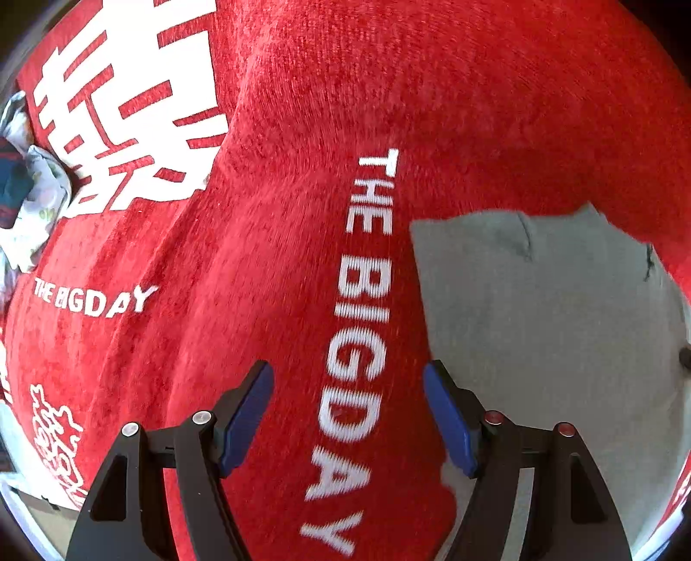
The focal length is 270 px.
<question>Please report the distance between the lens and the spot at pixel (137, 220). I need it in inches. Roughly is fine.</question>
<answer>I'd estimate 8 inches.</answer>
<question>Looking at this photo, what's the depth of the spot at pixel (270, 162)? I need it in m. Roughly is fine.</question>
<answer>0.22 metres.</answer>
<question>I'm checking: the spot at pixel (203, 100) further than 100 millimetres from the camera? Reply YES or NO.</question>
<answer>YES</answer>
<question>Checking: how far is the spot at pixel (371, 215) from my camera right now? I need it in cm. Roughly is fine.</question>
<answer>I'd say 19 centimetres.</answer>
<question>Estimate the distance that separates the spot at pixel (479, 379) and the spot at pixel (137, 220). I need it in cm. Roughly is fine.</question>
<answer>approx 32 centimetres</answer>
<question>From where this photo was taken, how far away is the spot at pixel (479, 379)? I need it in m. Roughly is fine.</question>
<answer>Approximately 0.12 metres.</answer>
